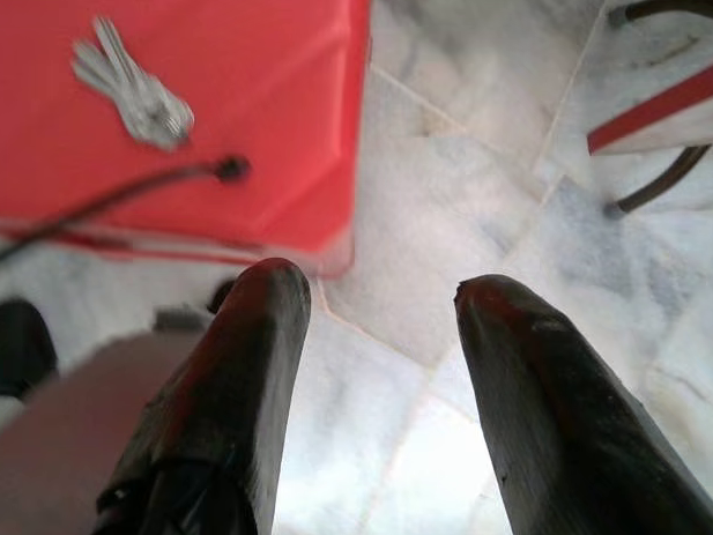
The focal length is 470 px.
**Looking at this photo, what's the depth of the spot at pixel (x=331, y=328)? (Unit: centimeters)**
Roughly 64.0 centimeters from the viewpoint.

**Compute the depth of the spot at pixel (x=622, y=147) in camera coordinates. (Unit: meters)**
The camera is 0.385 meters from the spot at pixel (x=622, y=147).

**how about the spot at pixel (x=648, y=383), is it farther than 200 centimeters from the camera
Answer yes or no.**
no

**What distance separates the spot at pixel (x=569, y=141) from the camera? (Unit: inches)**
It's about 26.3 inches away.

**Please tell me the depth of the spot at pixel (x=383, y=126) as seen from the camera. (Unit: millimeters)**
Roughly 637 millimeters from the viewpoint.

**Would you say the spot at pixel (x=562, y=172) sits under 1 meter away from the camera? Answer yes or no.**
yes

